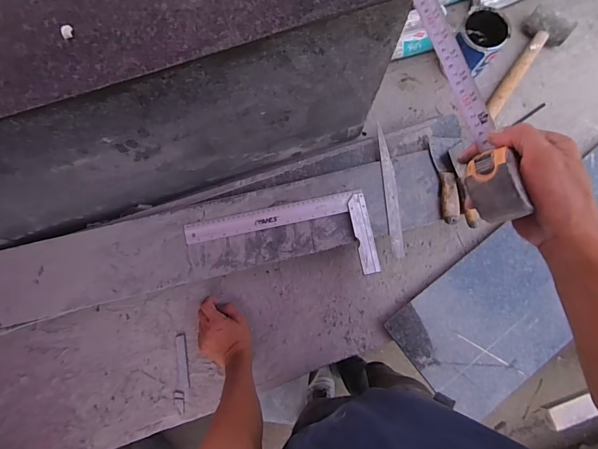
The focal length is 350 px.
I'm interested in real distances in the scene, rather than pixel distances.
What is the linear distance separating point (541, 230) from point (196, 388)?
680 mm

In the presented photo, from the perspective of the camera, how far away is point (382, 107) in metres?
0.85

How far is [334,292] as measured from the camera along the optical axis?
0.77 meters

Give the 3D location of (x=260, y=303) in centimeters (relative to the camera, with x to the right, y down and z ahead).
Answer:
(-8.3, 16.9, 76.0)

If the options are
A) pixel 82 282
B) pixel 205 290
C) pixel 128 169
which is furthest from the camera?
pixel 205 290

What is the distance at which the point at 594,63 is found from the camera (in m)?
0.88

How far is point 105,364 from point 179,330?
168mm

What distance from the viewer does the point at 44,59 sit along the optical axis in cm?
38.9

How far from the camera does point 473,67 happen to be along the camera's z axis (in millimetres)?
774

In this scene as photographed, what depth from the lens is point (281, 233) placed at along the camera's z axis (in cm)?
70.2

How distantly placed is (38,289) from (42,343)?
150 millimetres

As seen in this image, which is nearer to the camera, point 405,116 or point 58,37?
point 58,37

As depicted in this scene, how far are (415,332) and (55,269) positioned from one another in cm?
73.5

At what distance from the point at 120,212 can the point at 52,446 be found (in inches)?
19.57

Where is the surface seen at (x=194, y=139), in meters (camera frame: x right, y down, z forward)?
(-0.166, -0.136, 0.561)

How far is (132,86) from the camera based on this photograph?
40.1 cm

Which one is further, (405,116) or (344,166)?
(405,116)

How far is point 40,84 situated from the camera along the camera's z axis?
384mm

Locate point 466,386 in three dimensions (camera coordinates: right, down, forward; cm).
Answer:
(33.9, 32.7, 71.2)

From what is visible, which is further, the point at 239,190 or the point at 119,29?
the point at 239,190

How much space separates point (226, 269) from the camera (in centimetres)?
69.0

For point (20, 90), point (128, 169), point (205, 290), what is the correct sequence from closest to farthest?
point (20, 90)
point (128, 169)
point (205, 290)

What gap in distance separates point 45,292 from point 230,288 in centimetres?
35.5
